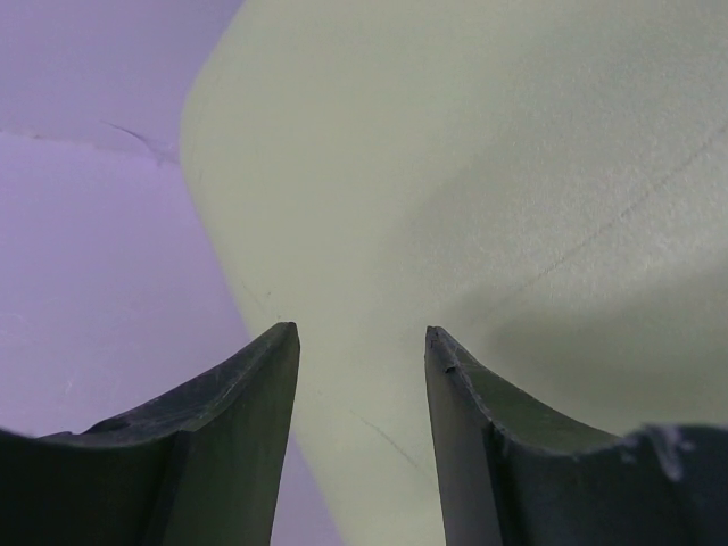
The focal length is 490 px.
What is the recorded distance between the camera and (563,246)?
178mm

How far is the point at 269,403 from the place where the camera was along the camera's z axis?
10.9 cm

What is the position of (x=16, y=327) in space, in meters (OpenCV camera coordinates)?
(-0.263, 0.041, 0.377)

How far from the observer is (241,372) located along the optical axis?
0.101 meters

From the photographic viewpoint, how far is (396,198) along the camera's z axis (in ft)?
0.741

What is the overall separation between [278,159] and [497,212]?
136 millimetres

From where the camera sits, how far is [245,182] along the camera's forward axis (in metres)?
0.297

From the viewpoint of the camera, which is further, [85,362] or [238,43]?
[85,362]

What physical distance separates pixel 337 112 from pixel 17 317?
0.308 m

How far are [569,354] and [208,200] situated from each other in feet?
0.789

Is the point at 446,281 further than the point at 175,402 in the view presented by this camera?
Yes

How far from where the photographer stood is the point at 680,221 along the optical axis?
15.4cm

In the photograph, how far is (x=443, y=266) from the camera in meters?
0.211

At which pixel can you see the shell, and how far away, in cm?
[535,171], 18.4 cm

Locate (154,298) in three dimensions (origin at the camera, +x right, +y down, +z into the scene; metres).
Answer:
(-0.199, 0.024, 0.473)

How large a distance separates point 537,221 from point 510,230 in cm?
1.1

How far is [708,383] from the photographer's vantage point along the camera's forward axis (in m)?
0.149

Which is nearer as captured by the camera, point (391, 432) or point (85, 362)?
point (391, 432)
